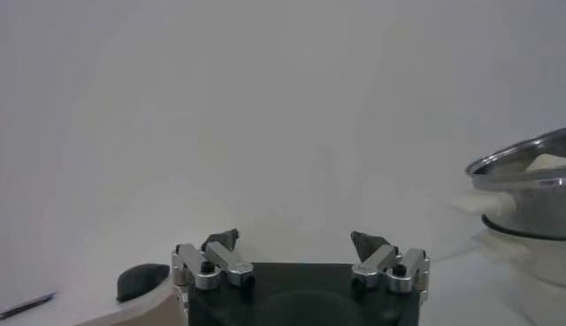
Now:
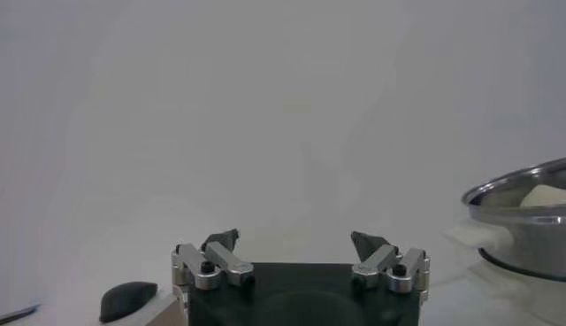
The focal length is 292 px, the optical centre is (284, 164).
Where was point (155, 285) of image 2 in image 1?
[167, 267]
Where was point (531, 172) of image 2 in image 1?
[533, 143]
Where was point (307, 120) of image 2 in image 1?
[309, 101]
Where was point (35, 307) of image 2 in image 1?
[51, 295]
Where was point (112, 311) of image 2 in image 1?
[128, 291]
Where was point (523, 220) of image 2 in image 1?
[524, 184]
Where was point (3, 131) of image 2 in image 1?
[9, 124]
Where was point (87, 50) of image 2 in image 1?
[86, 39]
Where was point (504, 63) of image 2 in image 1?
[505, 36]
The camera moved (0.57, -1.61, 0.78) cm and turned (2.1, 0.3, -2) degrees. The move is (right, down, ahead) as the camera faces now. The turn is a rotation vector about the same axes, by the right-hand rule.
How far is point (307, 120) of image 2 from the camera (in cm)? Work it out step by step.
Match in image 1: (309, 101)
Lens distortion: small
Without the rotation = (309, 101) rotated by (-2.1, -0.3, 2) degrees = (309, 113)
Parallax in y = 113 − 120 = -7 px, too small to triangulate
Estimated depth ≈ 64.8 cm
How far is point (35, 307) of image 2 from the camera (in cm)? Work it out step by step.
Match in image 1: (51, 295)
Lens distortion: small
Without the rotation = (51, 295) rotated by (-2.1, -0.3, 2) degrees = (40, 300)
Parallax in y = 300 − 307 = -7 px, too small to triangulate
Estimated depth ≈ 77.8 cm
